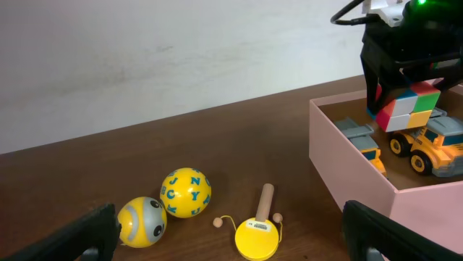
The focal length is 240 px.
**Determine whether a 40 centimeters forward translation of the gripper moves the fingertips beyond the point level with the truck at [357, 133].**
Yes

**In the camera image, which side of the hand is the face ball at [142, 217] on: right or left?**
left

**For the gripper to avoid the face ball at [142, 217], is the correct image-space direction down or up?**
up

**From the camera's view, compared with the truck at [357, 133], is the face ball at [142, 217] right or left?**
left

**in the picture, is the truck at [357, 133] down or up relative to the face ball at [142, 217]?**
up

